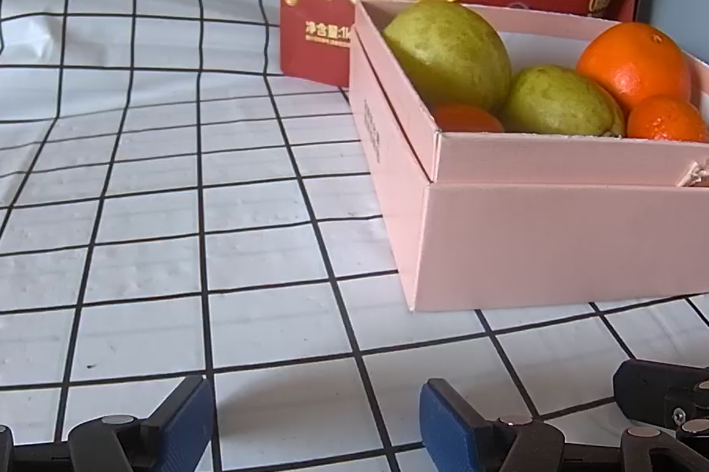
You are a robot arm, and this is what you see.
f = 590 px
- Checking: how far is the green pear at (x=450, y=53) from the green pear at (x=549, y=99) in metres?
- 0.050 meters.
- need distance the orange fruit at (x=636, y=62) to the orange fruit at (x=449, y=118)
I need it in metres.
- 0.121 meters.
